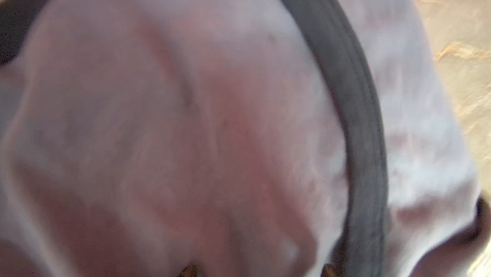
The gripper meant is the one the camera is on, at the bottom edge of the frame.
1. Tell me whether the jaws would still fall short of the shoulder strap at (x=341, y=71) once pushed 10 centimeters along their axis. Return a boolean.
False
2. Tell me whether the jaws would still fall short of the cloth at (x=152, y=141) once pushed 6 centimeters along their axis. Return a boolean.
False
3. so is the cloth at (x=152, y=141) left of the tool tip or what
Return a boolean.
True
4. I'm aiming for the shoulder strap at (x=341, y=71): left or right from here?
The shoulder strap at (x=341, y=71)? right.
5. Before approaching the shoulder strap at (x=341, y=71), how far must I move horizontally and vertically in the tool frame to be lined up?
The gripper should go 3.8 centimeters right and 7.6 centimeters up.
